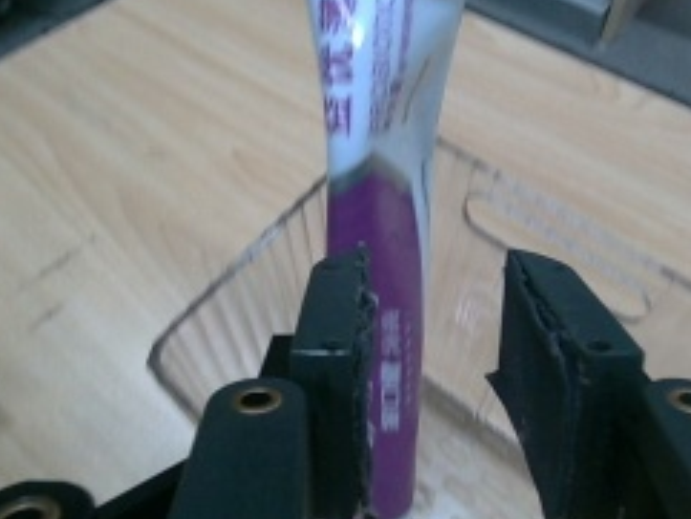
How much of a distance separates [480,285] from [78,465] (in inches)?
6.37

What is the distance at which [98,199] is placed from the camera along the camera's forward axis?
30.8 centimetres

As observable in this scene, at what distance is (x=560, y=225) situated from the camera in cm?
15.1

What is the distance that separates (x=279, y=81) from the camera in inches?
14.02

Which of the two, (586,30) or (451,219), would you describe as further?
(586,30)

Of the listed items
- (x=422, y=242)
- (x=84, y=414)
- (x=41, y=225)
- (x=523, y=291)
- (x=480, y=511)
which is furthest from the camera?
(x=41, y=225)

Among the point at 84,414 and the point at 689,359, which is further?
the point at 84,414

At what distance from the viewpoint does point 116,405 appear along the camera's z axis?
248 millimetres

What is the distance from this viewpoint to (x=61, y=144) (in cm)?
33.2

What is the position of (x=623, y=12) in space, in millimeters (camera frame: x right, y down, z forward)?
(591, -524, 1284)

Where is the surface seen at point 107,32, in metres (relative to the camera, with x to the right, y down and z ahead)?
(-0.144, -0.138, 0.388)

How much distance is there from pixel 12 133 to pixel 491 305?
10.90 inches

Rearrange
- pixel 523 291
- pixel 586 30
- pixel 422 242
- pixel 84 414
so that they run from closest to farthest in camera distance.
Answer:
pixel 523 291 < pixel 422 242 < pixel 84 414 < pixel 586 30

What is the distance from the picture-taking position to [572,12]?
4.399 feet

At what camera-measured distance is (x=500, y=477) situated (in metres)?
0.224

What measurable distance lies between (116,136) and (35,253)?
0.079 meters

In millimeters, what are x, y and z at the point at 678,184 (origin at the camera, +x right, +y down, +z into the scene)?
(169, -38, 306)

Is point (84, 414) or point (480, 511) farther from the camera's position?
point (84, 414)

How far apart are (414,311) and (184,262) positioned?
15.3 cm

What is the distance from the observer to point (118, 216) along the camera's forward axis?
30.1 cm

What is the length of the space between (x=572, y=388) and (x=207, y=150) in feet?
0.918

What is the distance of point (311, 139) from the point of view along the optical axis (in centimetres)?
32.9

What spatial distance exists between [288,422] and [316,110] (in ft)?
0.960
